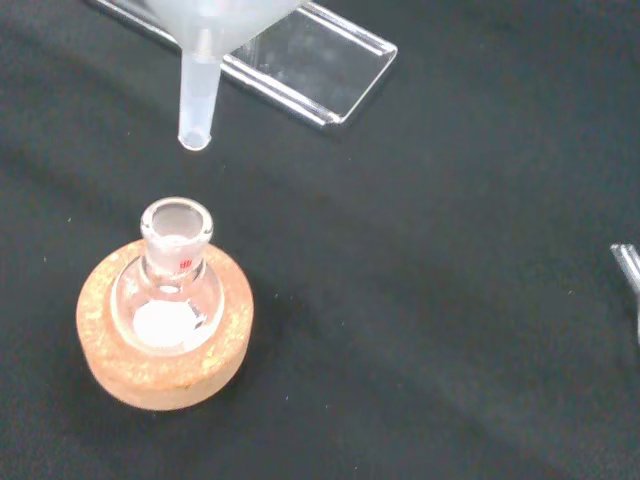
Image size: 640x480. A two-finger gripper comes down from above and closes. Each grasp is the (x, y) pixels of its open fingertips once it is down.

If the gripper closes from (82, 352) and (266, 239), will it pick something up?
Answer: Yes

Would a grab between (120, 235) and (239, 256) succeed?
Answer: Yes

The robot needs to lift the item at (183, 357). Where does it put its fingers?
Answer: [[50, 282], [274, 281]]

